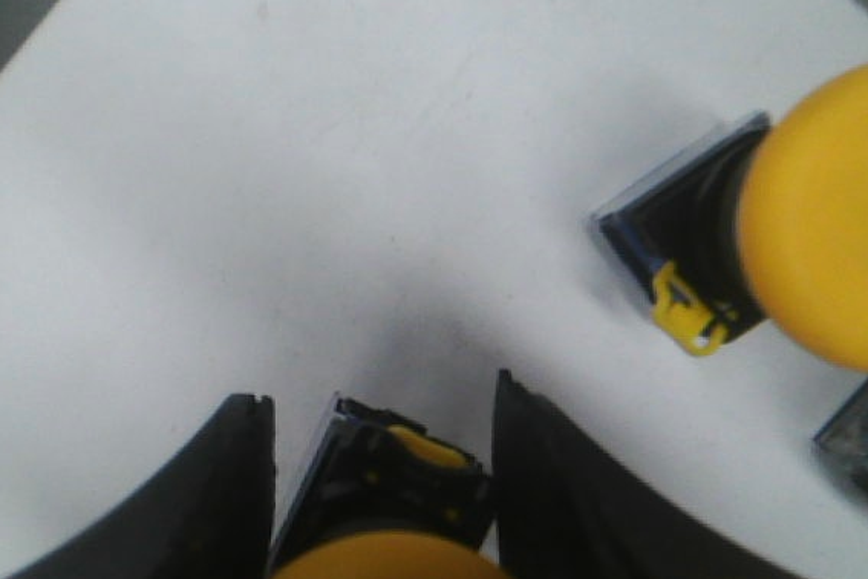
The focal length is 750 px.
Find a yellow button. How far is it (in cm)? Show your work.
Location: (802, 210)
Endpoints: (802, 101), (802, 345)
Apparent size = 345 − 101 = 244 px
Real size ≈ 3.0 cm
Depth = focal length × real size ÷ apparent size = 750 × 3.0 ÷ 244 = 9.2 cm
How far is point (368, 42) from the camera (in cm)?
16.6
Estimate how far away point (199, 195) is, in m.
0.169
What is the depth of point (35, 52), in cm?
16.8
